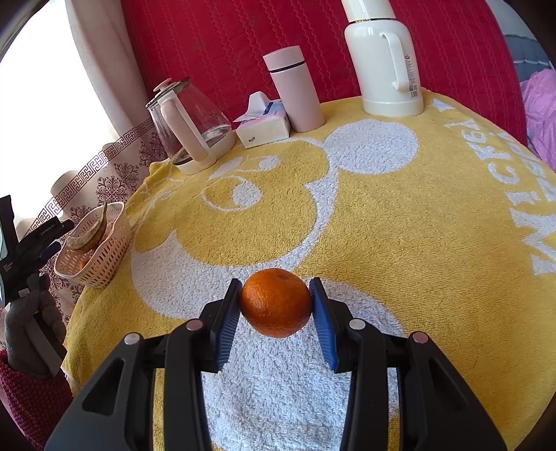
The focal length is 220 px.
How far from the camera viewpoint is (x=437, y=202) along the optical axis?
0.156 meters

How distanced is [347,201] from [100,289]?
0.380m

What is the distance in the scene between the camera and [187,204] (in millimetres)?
303

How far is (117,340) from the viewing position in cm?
16.9

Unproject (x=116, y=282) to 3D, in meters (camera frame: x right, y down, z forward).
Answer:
(-0.239, 0.083, 0.244)

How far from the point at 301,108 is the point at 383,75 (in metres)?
0.158

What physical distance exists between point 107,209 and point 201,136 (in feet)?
0.754

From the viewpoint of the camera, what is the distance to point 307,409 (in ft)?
0.299

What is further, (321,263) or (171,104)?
(171,104)

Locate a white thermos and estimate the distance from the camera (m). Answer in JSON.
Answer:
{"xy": [383, 61], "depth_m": 0.236}

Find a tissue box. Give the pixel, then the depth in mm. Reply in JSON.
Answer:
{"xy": [265, 126], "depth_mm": 352}

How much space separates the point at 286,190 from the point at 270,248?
0.278 ft

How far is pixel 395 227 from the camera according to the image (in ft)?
0.522

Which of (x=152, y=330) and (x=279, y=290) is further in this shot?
(x=152, y=330)

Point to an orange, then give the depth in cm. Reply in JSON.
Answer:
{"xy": [276, 302], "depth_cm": 9.8}

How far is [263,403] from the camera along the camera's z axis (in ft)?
0.332

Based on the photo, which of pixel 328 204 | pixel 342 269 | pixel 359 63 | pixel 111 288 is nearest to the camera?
pixel 342 269

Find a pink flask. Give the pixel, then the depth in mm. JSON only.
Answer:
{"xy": [295, 89], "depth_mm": 306}

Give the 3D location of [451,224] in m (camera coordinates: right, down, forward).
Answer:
(0.143, -0.001, 0.136)

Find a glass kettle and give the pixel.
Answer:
[193, 127]

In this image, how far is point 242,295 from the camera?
0.352 ft

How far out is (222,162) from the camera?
0.388m
